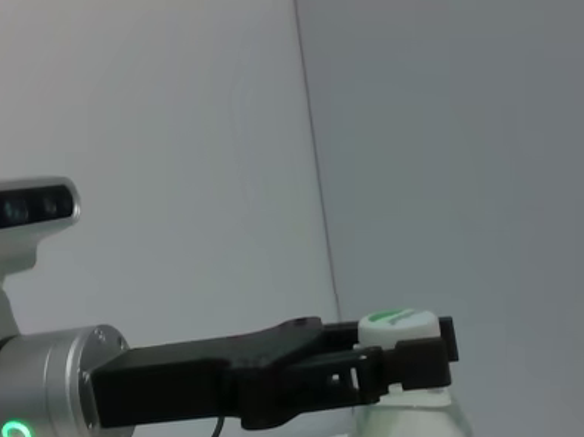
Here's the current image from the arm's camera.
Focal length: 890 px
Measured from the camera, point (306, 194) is 91.6 cm away.
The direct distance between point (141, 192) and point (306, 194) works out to 17.6 cm.
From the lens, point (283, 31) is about 91.5 cm away.
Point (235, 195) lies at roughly 87.8 cm from the camera.
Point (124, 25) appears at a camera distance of 83.8 cm.
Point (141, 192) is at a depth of 83.3 cm.
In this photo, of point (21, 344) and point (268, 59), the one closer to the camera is point (21, 344).
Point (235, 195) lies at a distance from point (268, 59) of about 14.2 cm.
